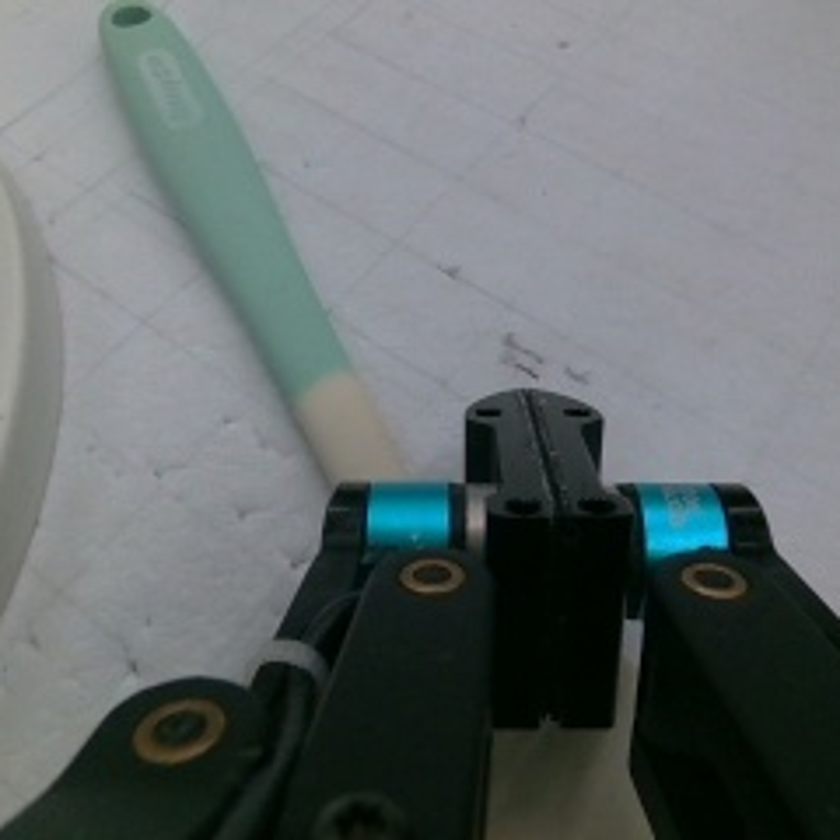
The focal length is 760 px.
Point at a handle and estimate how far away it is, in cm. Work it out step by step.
Position in the image: (218, 211)
Edges: (206, 265), (284, 226)
Apparent span = sqrt((284 - 206)**2 + (265 - 226)**2) = 87 px
Actual span ~ 1.5 cm
Depth = focal length * actual span / apparent span = 760 * 1.5 / 87 = 13.1 cm
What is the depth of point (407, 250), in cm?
13.6
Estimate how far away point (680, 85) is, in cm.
16.0
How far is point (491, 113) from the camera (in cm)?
15.4
